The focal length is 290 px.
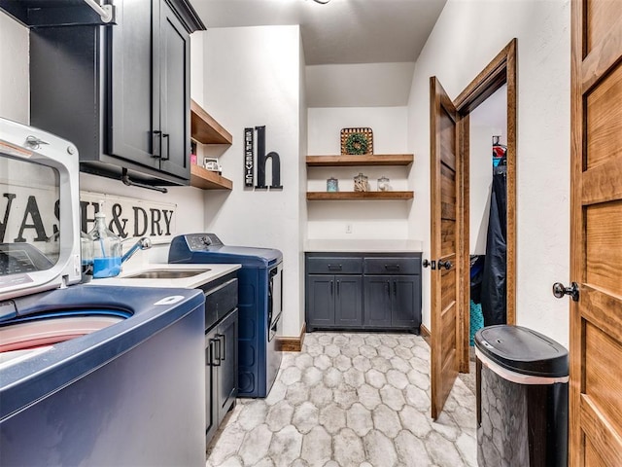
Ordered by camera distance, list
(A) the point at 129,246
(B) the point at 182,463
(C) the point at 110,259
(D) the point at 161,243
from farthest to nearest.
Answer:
(D) the point at 161,243, (A) the point at 129,246, (C) the point at 110,259, (B) the point at 182,463

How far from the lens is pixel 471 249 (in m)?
2.89

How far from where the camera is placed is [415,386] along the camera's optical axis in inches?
81.0

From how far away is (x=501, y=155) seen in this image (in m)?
3.02

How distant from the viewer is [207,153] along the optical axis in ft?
8.86

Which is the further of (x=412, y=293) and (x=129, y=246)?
(x=412, y=293)

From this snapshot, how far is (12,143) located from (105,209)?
74cm

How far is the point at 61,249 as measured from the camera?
106 cm

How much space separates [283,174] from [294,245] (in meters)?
0.67

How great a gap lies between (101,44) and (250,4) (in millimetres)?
1761

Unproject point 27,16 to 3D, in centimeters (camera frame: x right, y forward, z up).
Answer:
(-110, 111, 85)

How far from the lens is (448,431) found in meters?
1.62

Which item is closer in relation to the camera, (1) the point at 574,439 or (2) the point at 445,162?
(1) the point at 574,439

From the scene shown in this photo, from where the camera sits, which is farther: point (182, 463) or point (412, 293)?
point (412, 293)

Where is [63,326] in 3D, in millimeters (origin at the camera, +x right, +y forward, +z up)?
(-741, 855, -278)

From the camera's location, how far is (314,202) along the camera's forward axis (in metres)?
3.64

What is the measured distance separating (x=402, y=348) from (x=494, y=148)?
229 cm

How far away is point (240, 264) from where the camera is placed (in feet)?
6.19

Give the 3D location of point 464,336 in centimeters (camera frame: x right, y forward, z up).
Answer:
(122, 228, -82)

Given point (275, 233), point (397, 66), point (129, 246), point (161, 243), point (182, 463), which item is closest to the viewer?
point (182, 463)

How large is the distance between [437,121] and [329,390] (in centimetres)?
191

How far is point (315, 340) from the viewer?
2.92 metres

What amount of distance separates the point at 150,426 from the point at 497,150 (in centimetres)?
359
